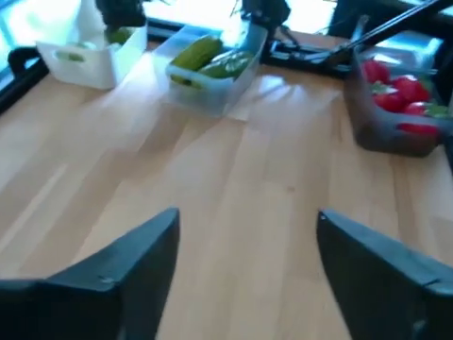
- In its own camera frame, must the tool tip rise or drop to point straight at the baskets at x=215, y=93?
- Camera frame says up.
